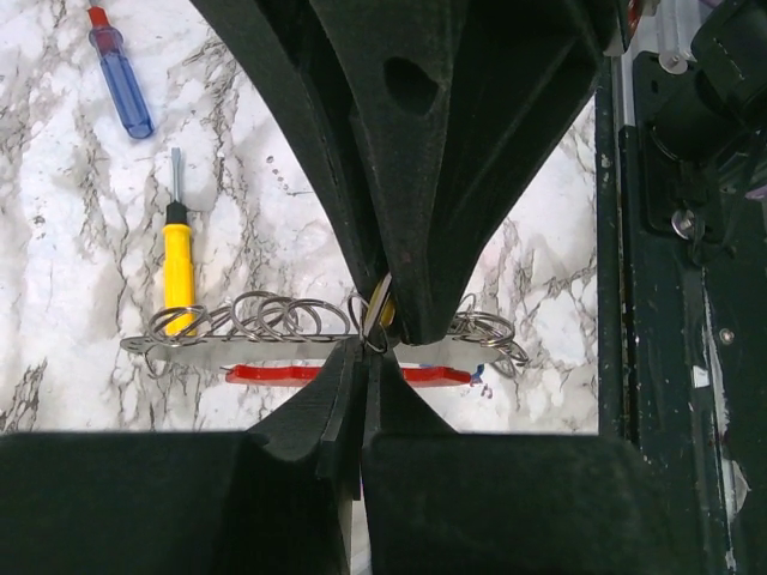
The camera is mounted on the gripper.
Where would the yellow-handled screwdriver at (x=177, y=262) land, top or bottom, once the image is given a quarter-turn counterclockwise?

bottom

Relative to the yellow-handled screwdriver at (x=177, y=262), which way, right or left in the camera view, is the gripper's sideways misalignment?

right

